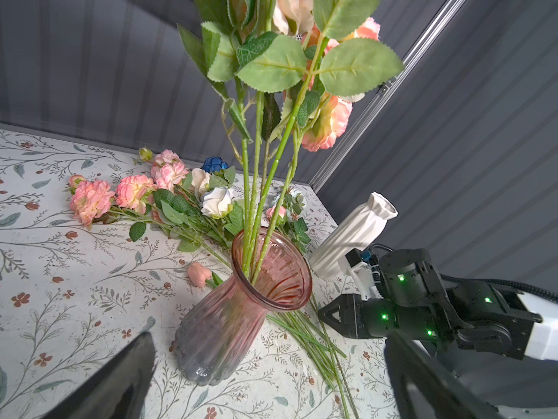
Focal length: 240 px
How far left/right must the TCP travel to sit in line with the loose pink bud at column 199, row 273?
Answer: left by 12.0 cm
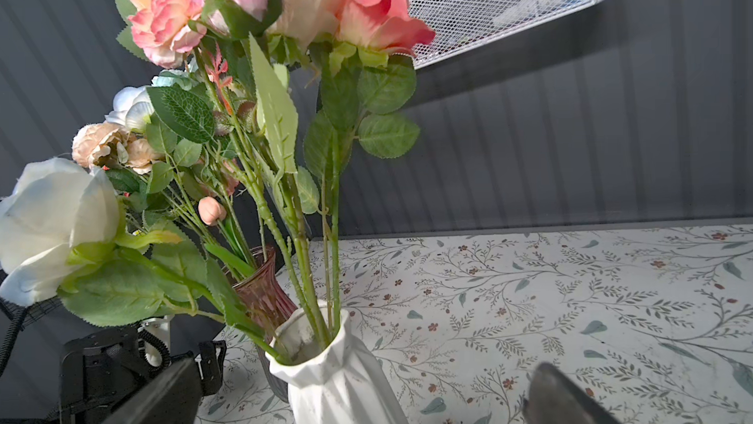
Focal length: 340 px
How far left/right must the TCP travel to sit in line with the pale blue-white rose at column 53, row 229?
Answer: left by 16.6 cm
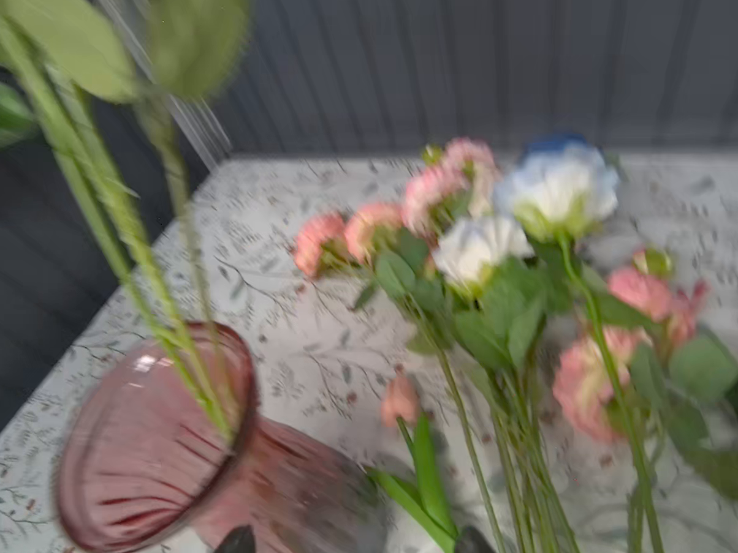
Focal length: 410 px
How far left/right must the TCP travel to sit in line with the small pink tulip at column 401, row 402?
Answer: right by 4.3 cm
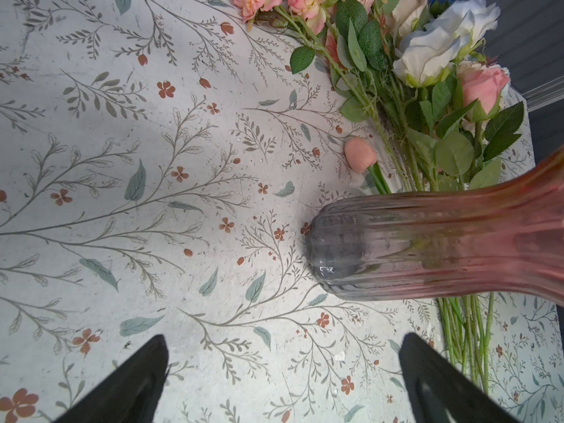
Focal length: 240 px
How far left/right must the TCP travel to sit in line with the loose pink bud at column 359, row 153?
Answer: right by 9.5 cm
